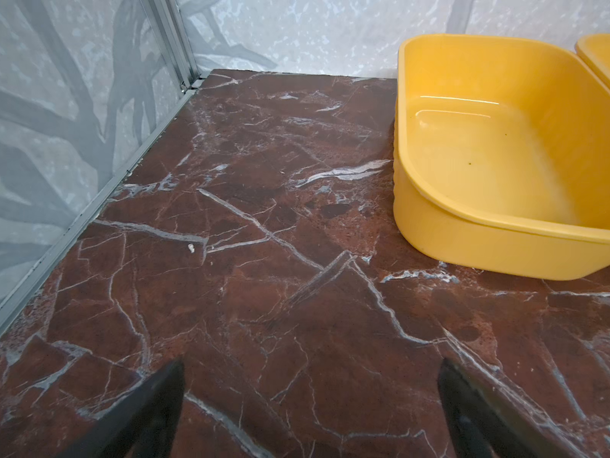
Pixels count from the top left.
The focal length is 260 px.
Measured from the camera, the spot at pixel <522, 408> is 13.8 centimeters away.
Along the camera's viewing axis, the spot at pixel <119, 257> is 20.5 centimeters out.
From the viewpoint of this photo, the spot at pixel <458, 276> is 18.4 centimeters away.
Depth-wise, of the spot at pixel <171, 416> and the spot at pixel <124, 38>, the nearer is the spot at pixel <171, 416>.
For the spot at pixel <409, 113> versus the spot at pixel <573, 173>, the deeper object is the spot at pixel <409, 113>.
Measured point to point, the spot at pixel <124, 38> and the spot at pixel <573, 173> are 50.1 centimeters apart.
